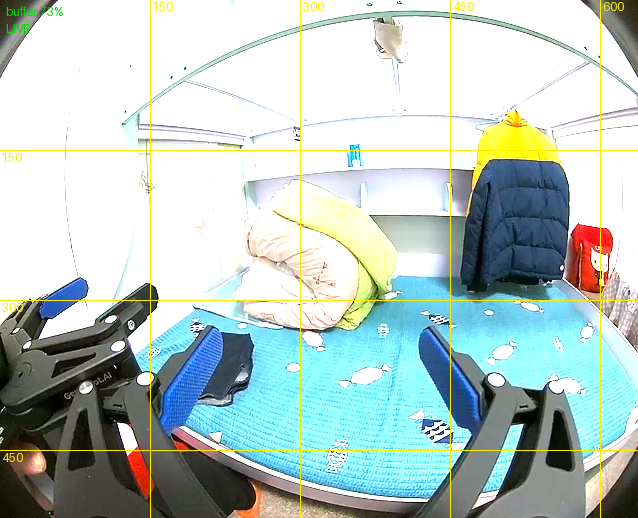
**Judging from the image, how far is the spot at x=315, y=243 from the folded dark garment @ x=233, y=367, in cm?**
51.6

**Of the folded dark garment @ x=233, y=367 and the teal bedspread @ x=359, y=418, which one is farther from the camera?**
folded dark garment

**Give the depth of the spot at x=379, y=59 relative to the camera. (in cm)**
97.8

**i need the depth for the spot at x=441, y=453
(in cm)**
36.2

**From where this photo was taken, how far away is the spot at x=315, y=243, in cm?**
90.4

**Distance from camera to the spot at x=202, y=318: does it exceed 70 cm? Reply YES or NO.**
YES

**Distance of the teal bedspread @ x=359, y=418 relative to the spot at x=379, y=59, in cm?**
158.4

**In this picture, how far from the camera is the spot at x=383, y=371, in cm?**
67.2

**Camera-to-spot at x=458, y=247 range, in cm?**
120.2

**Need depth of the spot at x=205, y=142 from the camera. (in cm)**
107.6

